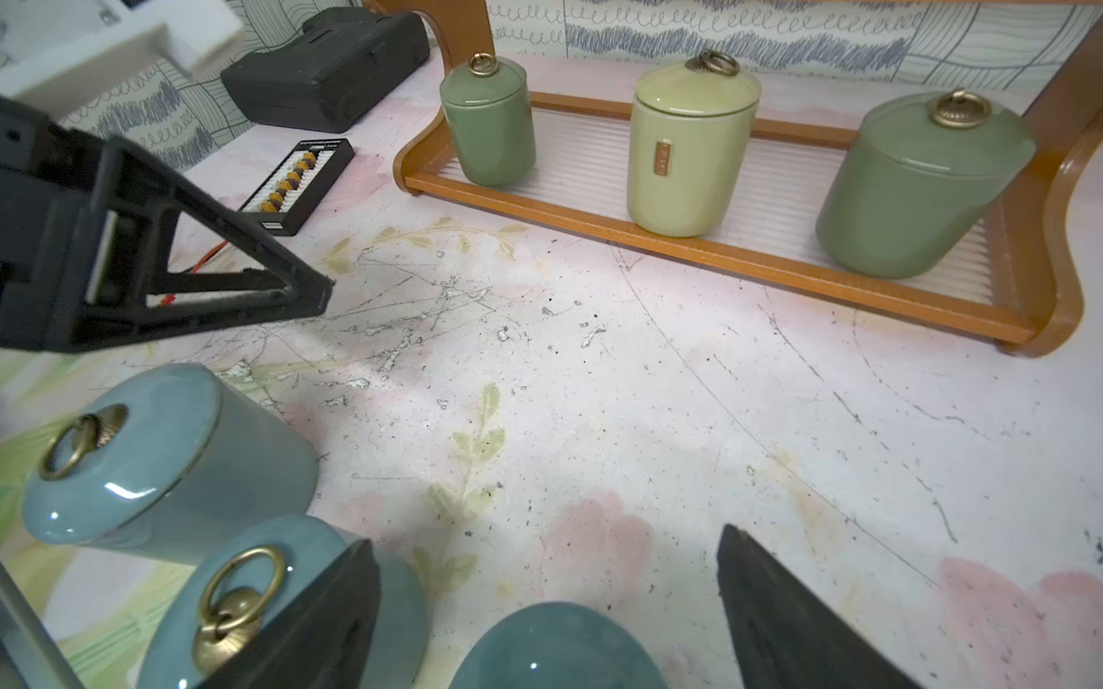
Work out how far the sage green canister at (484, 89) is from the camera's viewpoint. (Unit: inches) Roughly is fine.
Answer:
12in
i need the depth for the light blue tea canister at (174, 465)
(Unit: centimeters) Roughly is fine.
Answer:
16cm
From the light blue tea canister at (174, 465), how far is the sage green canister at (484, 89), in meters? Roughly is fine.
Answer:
0.29m
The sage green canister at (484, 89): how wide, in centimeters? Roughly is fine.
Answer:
7cm
